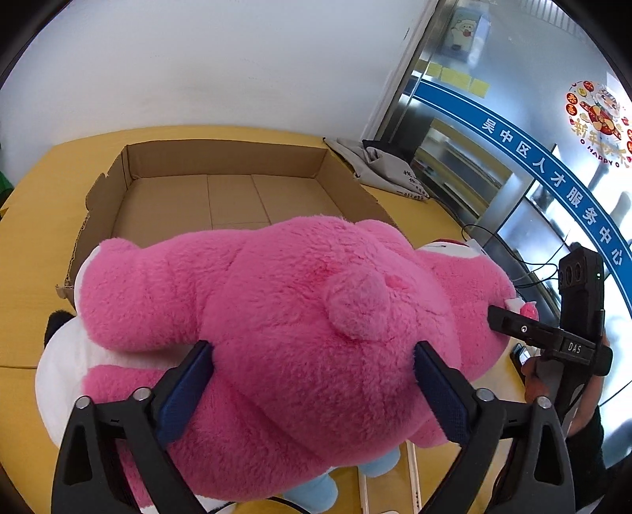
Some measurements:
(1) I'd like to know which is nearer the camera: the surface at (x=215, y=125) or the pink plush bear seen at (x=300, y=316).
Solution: pink plush bear seen at (x=300, y=316)
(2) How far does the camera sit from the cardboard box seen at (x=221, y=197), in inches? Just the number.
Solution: 16.1
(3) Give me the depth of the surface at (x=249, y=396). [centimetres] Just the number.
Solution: 8.9
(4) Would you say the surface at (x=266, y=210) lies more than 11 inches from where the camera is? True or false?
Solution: true
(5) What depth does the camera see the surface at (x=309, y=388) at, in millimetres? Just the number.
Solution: 85
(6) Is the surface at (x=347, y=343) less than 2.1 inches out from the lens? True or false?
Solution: false
